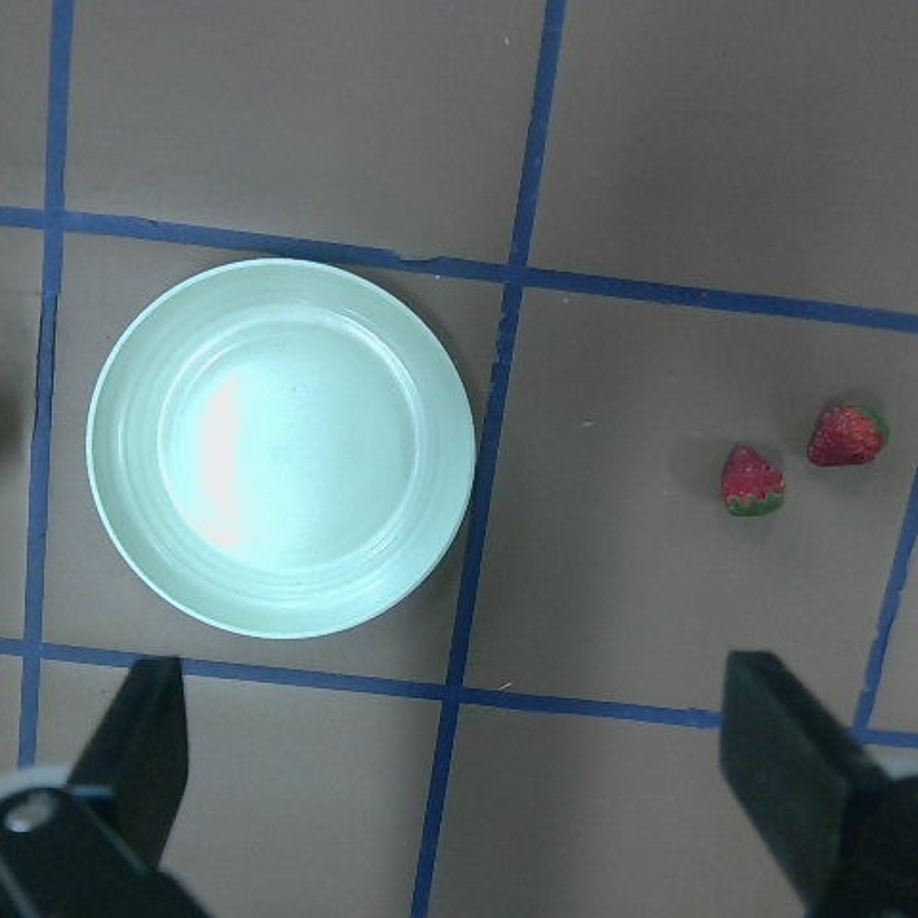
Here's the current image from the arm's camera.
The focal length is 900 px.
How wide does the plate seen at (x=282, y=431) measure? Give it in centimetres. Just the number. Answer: 19.5
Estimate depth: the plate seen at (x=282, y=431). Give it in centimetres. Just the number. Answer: 46.9
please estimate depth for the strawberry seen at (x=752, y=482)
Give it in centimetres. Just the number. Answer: 46.0
